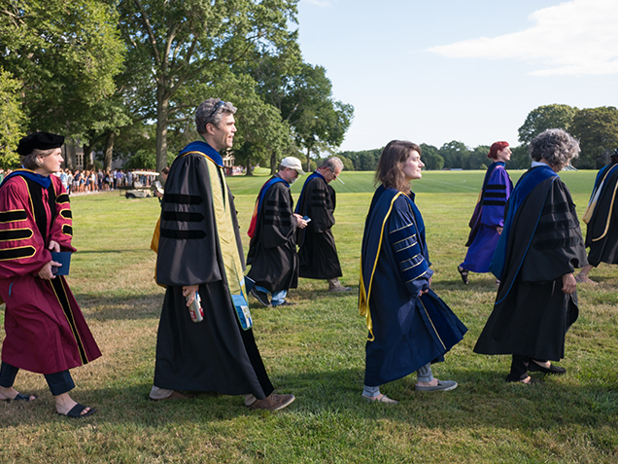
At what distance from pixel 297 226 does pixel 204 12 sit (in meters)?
23.9

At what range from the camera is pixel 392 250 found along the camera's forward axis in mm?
3547

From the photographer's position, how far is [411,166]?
3.57 m

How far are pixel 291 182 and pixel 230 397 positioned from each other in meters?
3.45

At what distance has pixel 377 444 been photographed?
312cm

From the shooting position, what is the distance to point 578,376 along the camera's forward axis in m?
4.13

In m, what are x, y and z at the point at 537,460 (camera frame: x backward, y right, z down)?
(-2.95, 1.28, 1.28)

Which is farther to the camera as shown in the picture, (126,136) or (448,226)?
(126,136)

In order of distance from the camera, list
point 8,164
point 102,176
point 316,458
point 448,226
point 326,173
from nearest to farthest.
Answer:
point 316,458, point 326,173, point 448,226, point 8,164, point 102,176

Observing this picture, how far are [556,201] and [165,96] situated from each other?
30410 mm

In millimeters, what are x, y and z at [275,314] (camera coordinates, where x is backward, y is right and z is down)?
(-6085, -395, 970)

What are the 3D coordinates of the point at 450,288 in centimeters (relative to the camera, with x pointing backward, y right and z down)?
(-721, 195, 78)

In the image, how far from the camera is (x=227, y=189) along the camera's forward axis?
11.5 feet

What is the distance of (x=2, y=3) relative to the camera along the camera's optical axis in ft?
76.3

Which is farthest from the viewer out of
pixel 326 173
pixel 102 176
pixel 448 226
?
pixel 102 176

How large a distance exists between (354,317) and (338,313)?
25cm

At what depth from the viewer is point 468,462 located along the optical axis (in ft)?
9.67

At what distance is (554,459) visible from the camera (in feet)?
9.71

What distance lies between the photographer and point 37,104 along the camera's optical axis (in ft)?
92.0

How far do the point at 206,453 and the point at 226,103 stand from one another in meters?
2.26

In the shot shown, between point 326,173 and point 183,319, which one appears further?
point 326,173

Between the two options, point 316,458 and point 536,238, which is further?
point 536,238

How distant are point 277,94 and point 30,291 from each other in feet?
191
